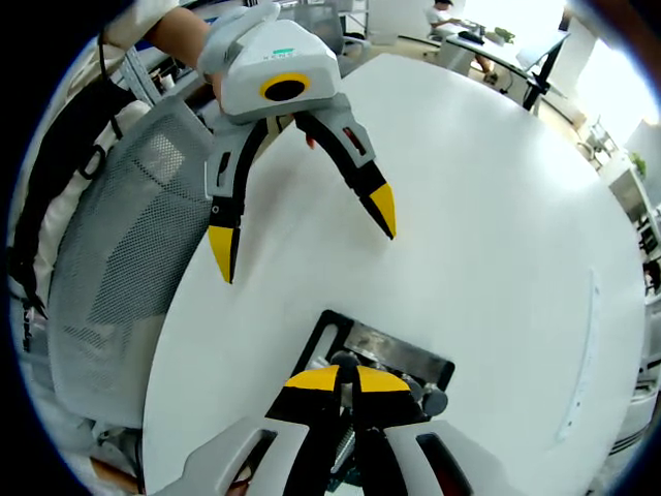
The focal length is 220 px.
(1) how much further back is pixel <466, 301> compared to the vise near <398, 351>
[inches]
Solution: 2.0 inches
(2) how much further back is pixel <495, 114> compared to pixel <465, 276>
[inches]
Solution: 3.9 inches
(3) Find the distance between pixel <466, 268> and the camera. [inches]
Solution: 8.3 inches
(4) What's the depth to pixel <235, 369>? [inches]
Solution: 7.4 inches
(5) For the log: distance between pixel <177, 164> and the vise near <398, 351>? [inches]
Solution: 12.5 inches
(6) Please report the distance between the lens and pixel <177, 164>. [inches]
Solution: 7.9 inches
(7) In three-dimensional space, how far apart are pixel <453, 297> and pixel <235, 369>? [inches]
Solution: 9.3 inches
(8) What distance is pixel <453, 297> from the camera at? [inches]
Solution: 8.0 inches
